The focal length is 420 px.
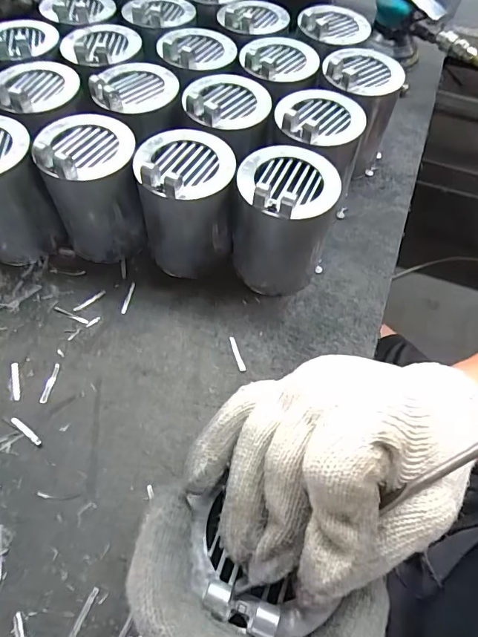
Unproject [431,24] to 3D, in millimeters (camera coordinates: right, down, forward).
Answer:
(263, -403, 570)

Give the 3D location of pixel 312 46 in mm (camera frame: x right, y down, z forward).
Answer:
(82, -304, 465)

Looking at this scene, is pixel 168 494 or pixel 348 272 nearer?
pixel 168 494

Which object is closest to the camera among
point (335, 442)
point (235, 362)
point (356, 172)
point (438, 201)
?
point (335, 442)

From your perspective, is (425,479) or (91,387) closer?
(425,479)

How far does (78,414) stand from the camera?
0.35 m

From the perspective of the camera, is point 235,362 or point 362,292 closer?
point 235,362

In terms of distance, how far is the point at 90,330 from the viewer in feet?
1.29

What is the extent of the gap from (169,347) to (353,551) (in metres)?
0.26

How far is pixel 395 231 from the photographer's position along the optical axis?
479 mm

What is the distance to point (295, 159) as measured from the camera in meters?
0.37

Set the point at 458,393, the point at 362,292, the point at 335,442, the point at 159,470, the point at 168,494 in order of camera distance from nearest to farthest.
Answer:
the point at 335,442
the point at 168,494
the point at 458,393
the point at 159,470
the point at 362,292

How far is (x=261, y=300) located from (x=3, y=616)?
1.039 ft

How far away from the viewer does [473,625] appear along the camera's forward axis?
1.001ft

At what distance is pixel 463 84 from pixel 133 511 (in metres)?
1.84

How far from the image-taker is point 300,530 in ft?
0.60

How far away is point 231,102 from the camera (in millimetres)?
421

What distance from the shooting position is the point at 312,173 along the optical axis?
1.201 feet

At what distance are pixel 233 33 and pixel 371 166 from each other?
22.5 cm

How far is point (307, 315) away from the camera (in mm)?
415

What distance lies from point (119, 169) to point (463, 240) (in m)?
1.26

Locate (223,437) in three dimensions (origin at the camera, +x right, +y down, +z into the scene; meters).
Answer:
(-0.008, 0.061, 0.215)

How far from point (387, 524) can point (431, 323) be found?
125.7 cm
